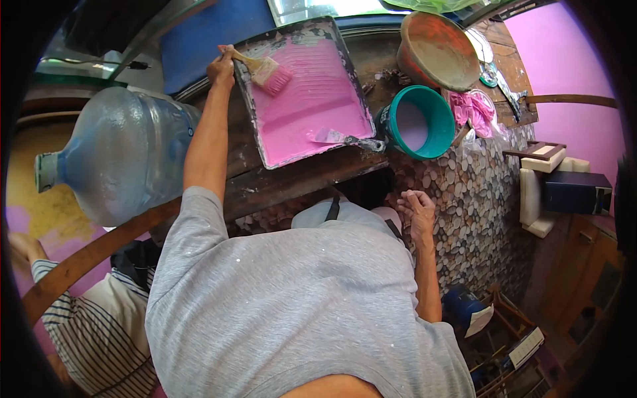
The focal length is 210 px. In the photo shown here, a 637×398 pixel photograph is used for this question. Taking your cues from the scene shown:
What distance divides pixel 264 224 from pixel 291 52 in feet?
3.695

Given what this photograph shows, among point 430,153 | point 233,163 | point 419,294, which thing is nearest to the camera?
point 419,294

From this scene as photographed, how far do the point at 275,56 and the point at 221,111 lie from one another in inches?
9.26

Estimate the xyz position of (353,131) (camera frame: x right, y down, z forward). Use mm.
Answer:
(89, -191, 509)

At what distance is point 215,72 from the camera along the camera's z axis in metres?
0.319

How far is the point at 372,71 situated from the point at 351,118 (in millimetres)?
169

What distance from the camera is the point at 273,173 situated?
21.61 inches

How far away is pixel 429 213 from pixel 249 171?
47.7cm

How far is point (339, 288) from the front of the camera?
0.253 metres

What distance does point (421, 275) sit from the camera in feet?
1.271

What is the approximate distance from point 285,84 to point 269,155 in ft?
0.630

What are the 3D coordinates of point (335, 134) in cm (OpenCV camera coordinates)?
(3.9, -16.8, 47.5)

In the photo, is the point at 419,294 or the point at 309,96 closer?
the point at 419,294

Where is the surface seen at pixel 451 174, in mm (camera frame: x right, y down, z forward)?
(986, -217, 1290)

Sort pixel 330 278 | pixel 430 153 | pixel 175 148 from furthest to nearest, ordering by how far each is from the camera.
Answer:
pixel 430 153
pixel 175 148
pixel 330 278

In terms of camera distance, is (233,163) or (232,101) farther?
(233,163)

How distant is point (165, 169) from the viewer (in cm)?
31.3

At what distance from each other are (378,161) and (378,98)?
0.603 ft

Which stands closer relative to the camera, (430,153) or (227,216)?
(430,153)

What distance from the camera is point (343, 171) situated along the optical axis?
563mm

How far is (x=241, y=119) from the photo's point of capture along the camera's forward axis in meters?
0.484

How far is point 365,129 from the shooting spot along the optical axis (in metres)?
0.501

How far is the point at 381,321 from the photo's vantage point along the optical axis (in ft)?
0.722
